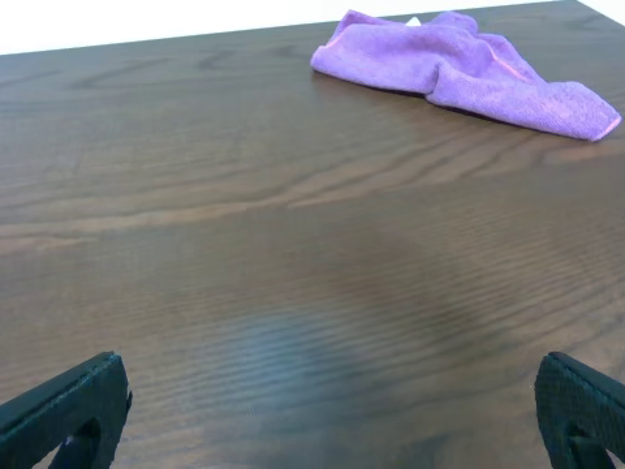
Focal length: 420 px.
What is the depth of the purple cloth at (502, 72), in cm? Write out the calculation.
Real size ≈ 26.6 cm
Opposite edges: (336, 31), (599, 97)
Size in pixels = √((599 − 336)² + (97 − 31)²) = 271 px
Depth = focal length × real size / size in pixels = 420 × 26.6 / 271 = 41.2 cm
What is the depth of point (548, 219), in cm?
30.9
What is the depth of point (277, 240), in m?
0.297
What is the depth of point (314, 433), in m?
0.209
